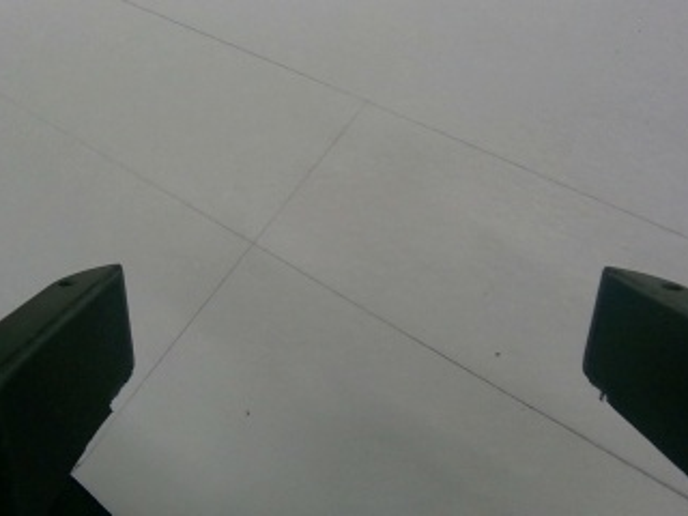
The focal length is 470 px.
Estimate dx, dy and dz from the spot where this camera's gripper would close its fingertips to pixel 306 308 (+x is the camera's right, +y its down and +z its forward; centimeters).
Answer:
(-1.7, 1.4, 7.4)

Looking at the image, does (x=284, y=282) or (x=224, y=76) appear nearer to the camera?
(x=284, y=282)

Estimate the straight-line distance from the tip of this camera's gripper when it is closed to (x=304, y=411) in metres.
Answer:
0.077

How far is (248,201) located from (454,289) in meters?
0.097

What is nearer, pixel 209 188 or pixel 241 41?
pixel 209 188

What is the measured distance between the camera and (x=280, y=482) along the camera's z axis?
159mm

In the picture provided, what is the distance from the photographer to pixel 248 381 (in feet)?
0.573

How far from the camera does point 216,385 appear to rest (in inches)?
6.86

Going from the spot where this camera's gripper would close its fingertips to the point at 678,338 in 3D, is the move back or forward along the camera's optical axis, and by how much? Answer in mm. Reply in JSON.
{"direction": "back", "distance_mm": 35}

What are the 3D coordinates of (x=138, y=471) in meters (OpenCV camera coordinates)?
(-0.074, 0.077, 0.162)

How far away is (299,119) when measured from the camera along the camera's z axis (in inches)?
9.01

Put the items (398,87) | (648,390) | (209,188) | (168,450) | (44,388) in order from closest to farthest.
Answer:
1. (44,388)
2. (648,390)
3. (168,450)
4. (209,188)
5. (398,87)

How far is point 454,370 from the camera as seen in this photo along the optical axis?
0.174 metres

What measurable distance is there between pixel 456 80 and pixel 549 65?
46mm

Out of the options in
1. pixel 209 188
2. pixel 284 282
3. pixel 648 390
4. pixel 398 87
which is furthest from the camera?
pixel 398 87

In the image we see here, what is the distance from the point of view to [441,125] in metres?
0.223

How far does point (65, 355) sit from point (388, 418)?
12.4cm

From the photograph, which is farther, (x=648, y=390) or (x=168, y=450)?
(x=168, y=450)

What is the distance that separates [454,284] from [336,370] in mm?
58

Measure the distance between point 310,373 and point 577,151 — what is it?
0.500 feet

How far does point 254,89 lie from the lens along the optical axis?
0.239m

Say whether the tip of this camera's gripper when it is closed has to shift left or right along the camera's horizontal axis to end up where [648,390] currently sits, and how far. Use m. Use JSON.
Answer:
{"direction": "right", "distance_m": 0.051}

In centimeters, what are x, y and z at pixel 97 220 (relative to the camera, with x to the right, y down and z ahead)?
(-11.4, -1.7, 20.8)

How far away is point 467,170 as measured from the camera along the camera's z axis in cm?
21.2

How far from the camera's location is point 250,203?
0.209 meters

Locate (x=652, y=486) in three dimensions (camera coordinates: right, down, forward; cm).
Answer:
(9.8, 7.3, 15.6)

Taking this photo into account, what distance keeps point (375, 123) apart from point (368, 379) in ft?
0.398
